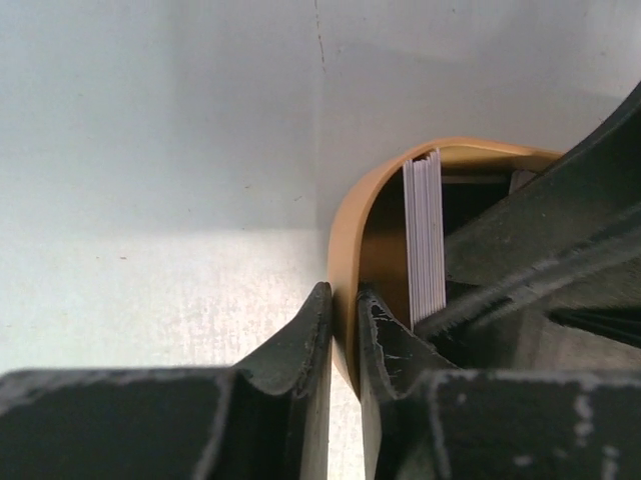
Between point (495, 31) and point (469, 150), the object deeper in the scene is point (495, 31).
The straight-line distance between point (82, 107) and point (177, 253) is 0.059m.
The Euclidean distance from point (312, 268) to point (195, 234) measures 0.048m.
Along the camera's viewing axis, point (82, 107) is 0.148m out.
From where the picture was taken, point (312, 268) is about 0.181m away.
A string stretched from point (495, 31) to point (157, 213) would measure 0.148m.
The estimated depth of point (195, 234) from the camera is 0.168m.
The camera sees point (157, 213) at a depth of 0.163m.
